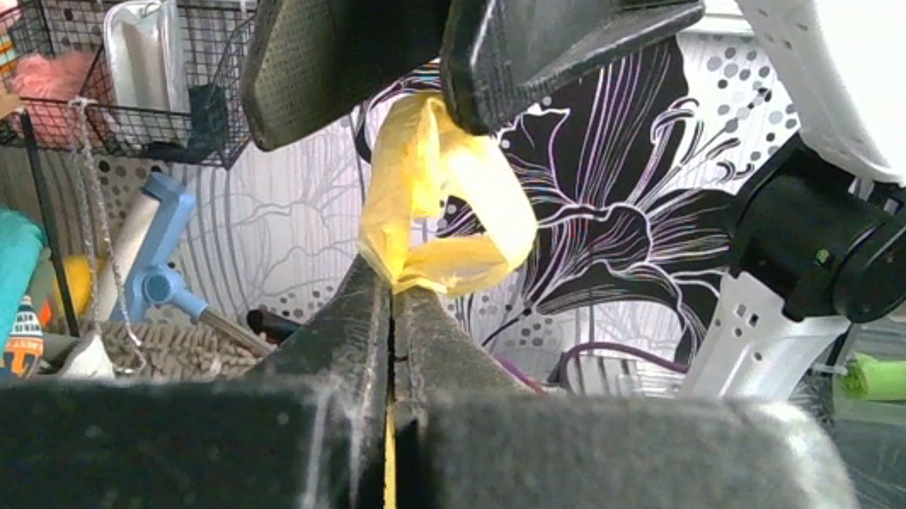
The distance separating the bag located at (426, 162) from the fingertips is 3.8 centimeters.
